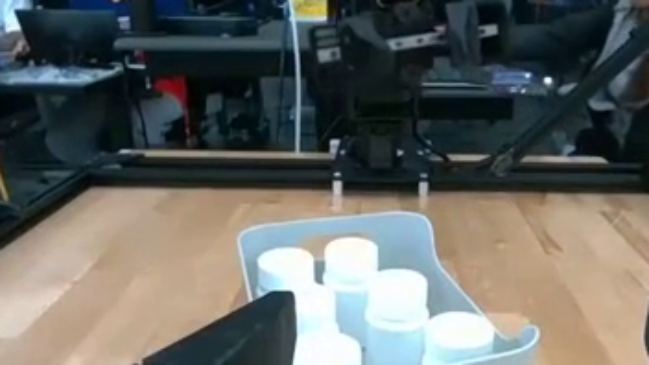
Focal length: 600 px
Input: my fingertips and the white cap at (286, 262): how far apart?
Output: 29.0 cm
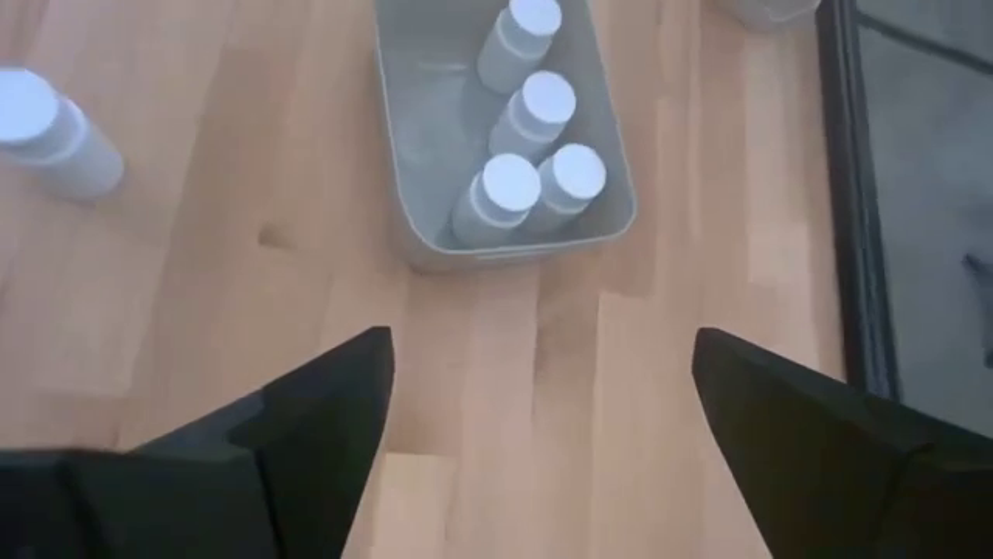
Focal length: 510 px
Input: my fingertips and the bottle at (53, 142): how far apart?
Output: 26.6 cm
